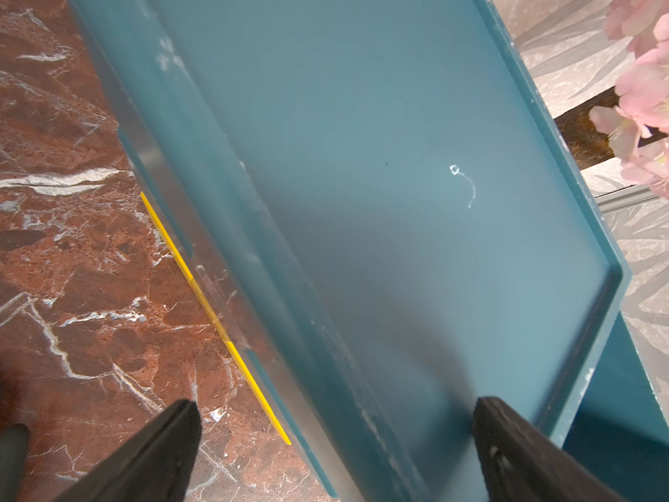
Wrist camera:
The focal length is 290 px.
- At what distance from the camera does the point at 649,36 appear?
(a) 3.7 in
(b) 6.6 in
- (b) 6.6 in
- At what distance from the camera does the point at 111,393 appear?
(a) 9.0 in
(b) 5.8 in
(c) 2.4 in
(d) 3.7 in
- (a) 9.0 in
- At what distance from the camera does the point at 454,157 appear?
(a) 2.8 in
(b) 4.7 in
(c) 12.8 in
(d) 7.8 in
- (b) 4.7 in
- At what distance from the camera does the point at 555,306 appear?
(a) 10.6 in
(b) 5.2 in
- (b) 5.2 in
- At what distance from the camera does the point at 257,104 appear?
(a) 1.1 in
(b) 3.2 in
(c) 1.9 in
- (b) 3.2 in
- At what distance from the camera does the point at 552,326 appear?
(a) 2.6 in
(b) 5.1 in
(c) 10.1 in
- (b) 5.1 in
